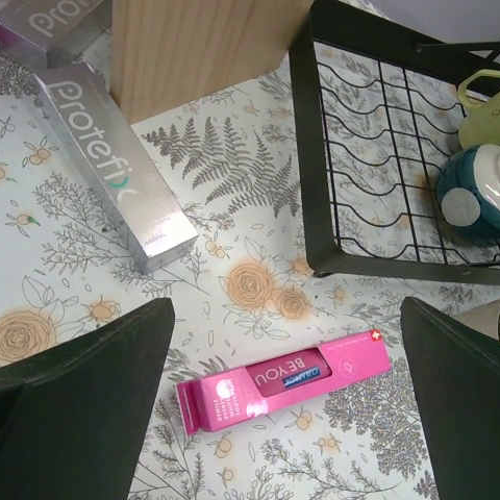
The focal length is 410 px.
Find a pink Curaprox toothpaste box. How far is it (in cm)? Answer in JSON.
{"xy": [222, 400], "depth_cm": 28.1}
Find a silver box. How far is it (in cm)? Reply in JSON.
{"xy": [42, 33], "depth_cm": 31.6}
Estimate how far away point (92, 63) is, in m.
0.367
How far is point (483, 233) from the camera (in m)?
0.426
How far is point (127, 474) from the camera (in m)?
0.108
